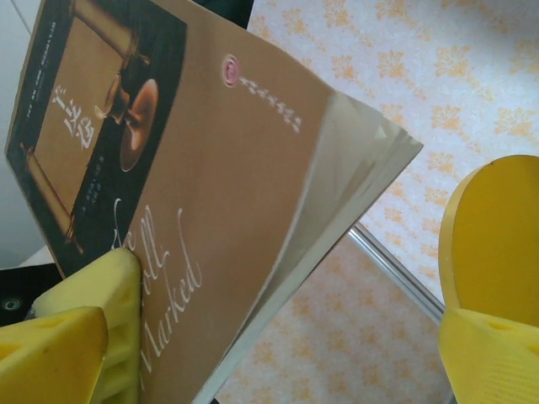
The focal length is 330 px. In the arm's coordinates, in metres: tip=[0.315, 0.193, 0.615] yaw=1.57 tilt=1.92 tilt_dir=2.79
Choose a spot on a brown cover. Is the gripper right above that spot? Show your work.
Brown cover: pixel (219, 168)
Going straight down, the gripper lands at: (274, 323)
Offset right in the picture ≈ 0.019 m, after correcting for the viewing angle (in raw pixels, the point is left of the landing spot)
Offset up in the picture ≈ 0.003 m
Picture right, in the arm's axes = (cos(yaw), sin(yaw)) = (cos(1.57), sin(1.57)) = (0.001, 1.000)
Picture up, in the arm's axes = (-sin(yaw), cos(yaw)) = (-1.000, 0.001)
Move = offset right × picture right + offset up × picture up = 0.019 × (0.001, 1.000) + 0.003 × (-1.000, 0.001) = (-0.003, 0.019) m
Target = tip + move = (0.315, 0.193) + (-0.003, 0.019) = (0.312, 0.212) m
Distance to move = √((-0.003)² + 0.019²) = 0.019 m
Lined up (within 0.02 m)? 0.019 < 0.02, so yes
